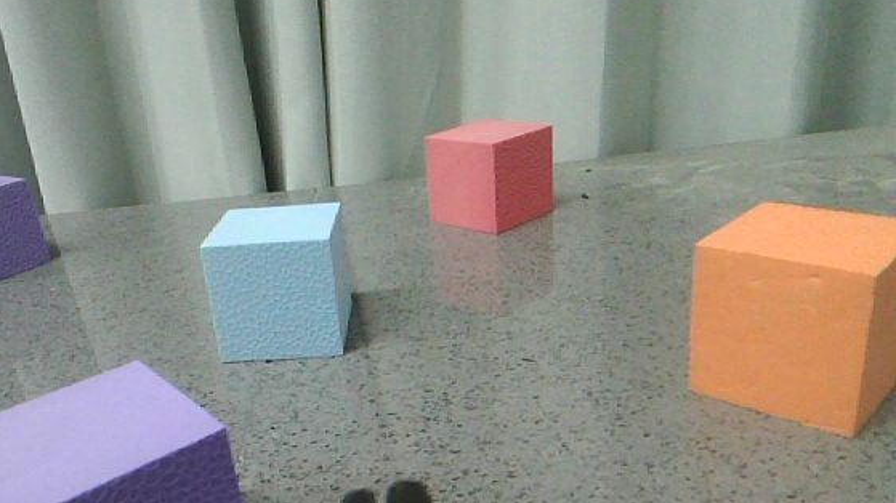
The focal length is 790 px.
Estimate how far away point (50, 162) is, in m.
0.683
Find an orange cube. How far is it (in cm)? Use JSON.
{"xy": [791, 313], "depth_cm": 27.3}
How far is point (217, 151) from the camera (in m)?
0.676
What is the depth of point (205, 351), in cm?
40.2
